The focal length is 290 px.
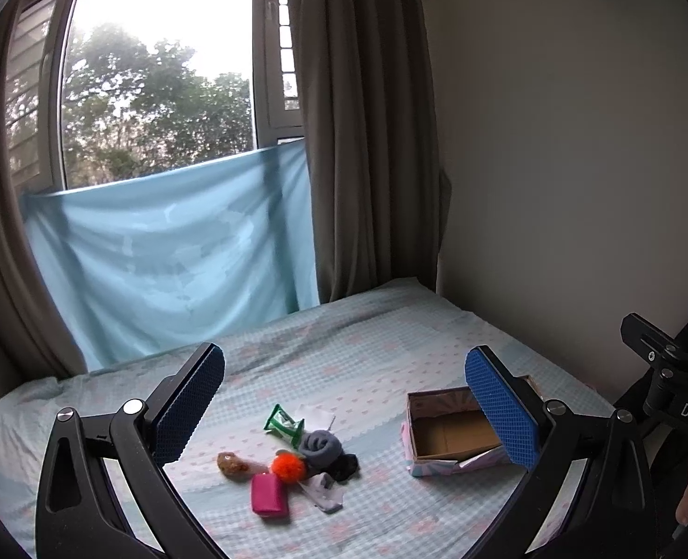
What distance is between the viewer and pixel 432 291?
1.264 meters

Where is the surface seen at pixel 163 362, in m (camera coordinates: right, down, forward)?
(-0.648, 0.300, 0.845)

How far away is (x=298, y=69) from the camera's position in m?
0.796

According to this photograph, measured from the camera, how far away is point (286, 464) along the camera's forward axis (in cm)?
50.1

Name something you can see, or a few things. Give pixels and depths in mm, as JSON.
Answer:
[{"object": "black sock", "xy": [346, 466], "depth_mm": 524}, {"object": "pink block", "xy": [268, 494], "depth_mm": 448}, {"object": "light blue cloth", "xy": [169, 249], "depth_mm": 887}, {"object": "white sock", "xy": [325, 491], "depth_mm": 485}, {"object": "grey rolled sock", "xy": [319, 446], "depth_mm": 539}, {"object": "green packet", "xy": [283, 423], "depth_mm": 637}]

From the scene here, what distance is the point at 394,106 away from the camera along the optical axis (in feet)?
3.181

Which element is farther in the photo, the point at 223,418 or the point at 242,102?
the point at 242,102

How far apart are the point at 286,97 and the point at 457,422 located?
1.218 m

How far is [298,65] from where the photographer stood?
788 millimetres

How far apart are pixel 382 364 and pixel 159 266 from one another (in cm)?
84.7

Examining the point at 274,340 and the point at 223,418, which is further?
the point at 274,340

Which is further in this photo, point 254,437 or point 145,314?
point 145,314

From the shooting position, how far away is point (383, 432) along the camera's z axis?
0.625m

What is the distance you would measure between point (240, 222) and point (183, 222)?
0.220 metres

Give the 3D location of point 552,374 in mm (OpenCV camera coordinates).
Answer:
(657, 305, 687)

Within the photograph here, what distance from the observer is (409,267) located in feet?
4.138

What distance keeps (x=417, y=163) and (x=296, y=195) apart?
1.677 ft

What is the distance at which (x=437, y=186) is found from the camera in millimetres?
1096
